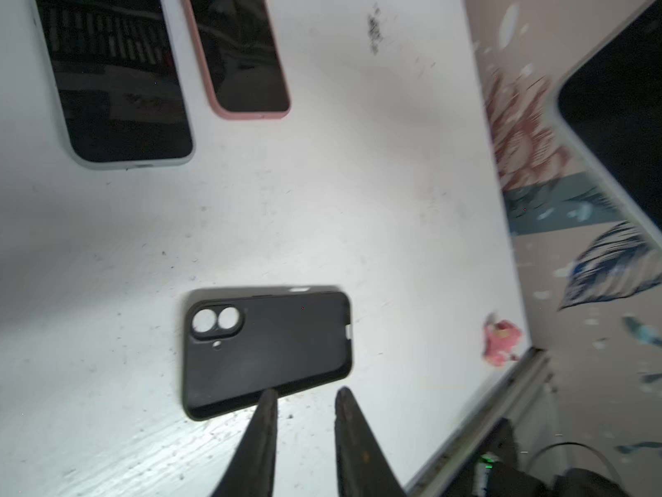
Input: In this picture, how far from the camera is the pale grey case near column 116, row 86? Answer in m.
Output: 0.163 m
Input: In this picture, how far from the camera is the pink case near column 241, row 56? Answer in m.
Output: 0.222 m
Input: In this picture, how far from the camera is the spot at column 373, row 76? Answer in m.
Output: 0.342 m
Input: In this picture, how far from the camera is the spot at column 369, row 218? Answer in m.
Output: 0.313 m
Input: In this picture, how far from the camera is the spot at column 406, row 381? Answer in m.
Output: 0.324 m
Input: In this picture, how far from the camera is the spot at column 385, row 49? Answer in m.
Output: 0.365 m
